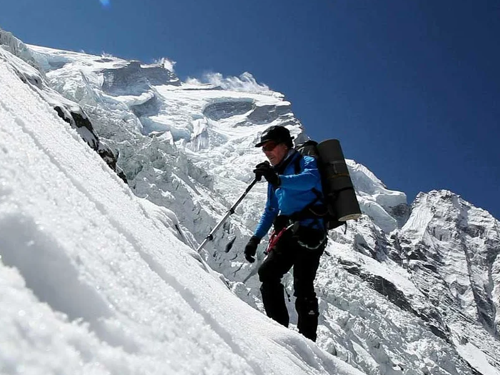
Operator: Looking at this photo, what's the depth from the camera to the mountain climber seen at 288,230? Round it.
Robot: ~365 centimeters
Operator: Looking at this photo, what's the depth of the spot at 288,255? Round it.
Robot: ~367 centimeters
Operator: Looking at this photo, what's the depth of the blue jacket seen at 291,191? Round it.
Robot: ~371 centimeters
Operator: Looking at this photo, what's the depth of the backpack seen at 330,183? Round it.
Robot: ~380 centimeters
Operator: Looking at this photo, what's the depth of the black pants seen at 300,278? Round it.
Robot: ~369 centimeters
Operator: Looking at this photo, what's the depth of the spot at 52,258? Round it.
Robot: ~135 centimeters
